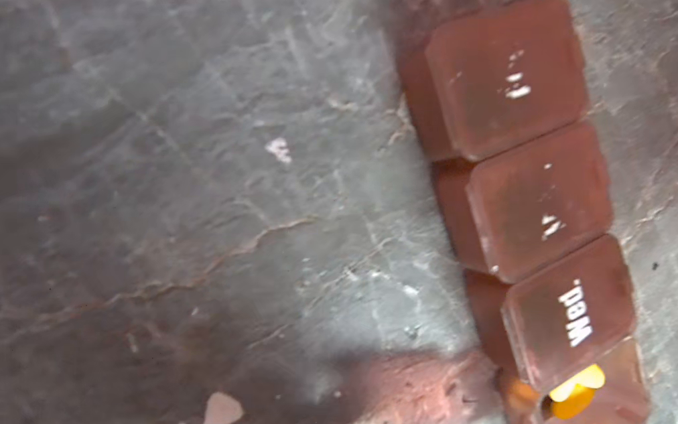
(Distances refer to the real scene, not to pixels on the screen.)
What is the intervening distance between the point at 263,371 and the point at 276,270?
2.3cm

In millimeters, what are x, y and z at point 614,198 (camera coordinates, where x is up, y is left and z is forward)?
(4, -90, 137)

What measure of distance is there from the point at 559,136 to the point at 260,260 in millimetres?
77

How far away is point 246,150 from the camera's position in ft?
0.37

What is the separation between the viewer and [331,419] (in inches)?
4.53

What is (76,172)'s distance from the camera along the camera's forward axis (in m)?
0.10

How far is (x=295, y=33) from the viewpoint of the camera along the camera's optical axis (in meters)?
0.11

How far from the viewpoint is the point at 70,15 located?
105mm

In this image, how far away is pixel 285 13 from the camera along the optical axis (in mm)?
114

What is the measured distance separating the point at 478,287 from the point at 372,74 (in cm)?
5.8

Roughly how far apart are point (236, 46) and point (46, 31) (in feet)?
0.11

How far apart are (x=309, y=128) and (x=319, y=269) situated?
3.2 cm

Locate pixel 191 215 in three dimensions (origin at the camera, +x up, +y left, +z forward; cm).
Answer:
(-0.1, 3.2, 10.9)

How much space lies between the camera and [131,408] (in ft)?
0.35

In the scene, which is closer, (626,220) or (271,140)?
(271,140)

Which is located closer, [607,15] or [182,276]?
[182,276]

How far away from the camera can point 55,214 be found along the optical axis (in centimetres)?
10.3

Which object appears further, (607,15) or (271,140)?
(607,15)

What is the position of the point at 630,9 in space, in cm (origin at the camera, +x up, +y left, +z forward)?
(6.0, -9.3, 13.7)

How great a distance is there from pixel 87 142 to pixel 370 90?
2.44 inches

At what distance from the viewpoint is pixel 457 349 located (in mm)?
123
